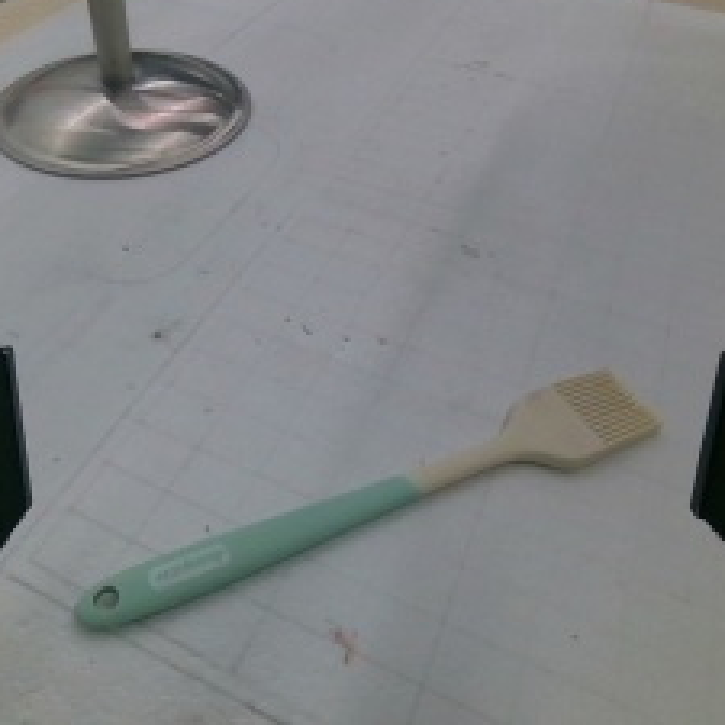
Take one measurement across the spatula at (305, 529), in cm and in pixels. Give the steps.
Physical size: about 20.3 cm
Edges: (78, 621), (632, 399)
Size in pixels = sqrt((632 - 78)^2 + (621 - 399)^2) = 597 px
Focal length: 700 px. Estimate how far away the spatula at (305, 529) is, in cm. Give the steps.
Depth = focal length * physical size / size in pixels = 700 * 20.3 / 597 = 23.8 cm
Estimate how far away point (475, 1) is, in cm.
53.4
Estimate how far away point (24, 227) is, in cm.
32.6
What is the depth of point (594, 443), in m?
0.24
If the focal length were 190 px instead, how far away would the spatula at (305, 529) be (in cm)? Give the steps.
Depth = focal length * physical size / size in pixels = 190 * 20.3 / 597 = 6.5 cm
